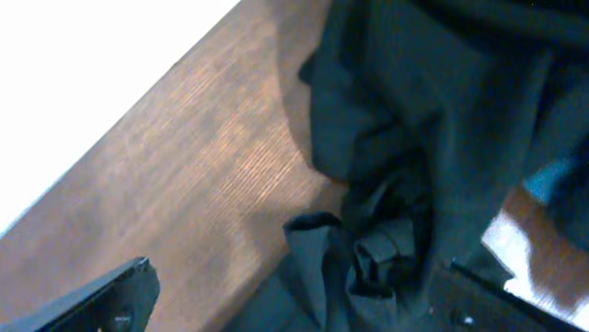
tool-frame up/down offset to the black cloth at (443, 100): Up 38 mm.
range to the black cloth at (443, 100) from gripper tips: 118 mm.
